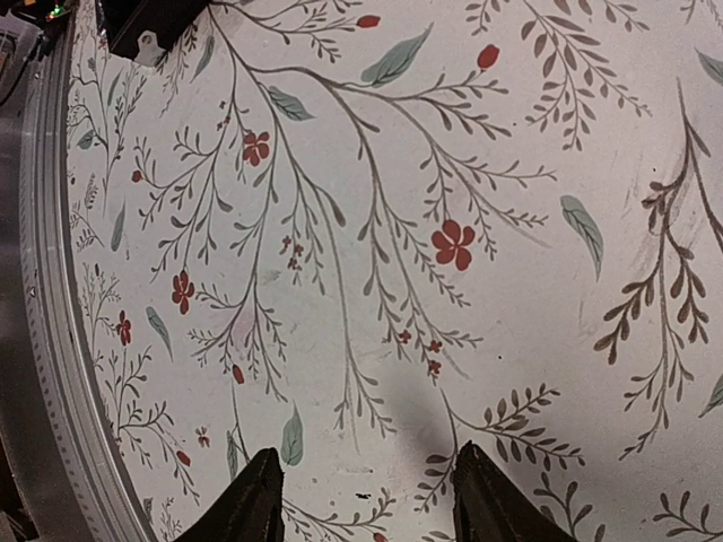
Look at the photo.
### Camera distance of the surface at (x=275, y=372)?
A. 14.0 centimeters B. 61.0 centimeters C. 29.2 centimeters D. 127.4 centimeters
A. 14.0 centimeters

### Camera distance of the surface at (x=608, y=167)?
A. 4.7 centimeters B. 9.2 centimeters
B. 9.2 centimeters

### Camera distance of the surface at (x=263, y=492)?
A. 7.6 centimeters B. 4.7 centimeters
A. 7.6 centimeters

